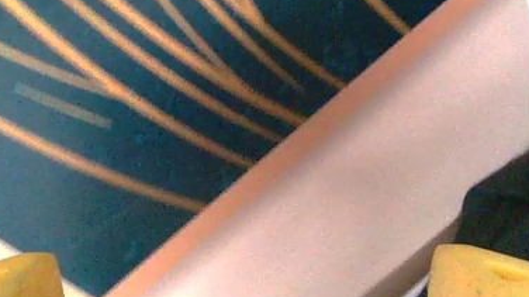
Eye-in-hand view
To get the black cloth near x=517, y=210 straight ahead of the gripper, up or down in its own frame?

down

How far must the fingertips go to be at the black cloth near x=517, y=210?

0.205 metres

